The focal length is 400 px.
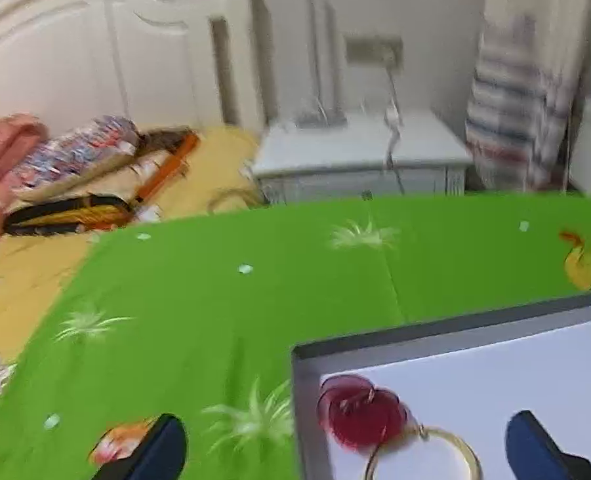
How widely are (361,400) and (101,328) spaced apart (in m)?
0.231

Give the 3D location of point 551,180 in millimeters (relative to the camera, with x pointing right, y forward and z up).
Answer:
(572, 784, 158)

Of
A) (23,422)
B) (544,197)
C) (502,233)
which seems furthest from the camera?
(544,197)

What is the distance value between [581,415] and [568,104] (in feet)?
2.420

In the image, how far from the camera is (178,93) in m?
1.208

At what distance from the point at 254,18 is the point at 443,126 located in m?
0.655

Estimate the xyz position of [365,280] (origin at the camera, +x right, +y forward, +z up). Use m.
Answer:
(0.056, 0.321, -0.032)

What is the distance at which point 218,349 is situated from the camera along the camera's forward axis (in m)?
0.277

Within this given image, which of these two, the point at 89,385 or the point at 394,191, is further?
the point at 394,191

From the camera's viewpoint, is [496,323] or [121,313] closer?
[496,323]

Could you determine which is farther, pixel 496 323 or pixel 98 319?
pixel 98 319

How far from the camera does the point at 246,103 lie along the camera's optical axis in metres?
1.228

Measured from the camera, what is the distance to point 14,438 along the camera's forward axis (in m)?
0.221

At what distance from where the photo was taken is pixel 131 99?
1215 mm

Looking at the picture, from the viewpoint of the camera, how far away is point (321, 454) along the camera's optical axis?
0.637ft

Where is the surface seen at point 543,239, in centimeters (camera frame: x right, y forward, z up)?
(23.8, 34.1, 0.9)

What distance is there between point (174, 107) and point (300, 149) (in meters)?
0.502

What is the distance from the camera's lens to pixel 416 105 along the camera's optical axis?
1235mm

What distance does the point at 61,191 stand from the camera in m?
0.863

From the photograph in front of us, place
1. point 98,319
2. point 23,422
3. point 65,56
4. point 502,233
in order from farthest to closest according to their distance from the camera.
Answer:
1. point 65,56
2. point 502,233
3. point 98,319
4. point 23,422

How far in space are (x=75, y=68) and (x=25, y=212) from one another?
0.562 m

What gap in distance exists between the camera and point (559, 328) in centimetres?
24.0

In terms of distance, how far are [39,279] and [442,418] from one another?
816 millimetres
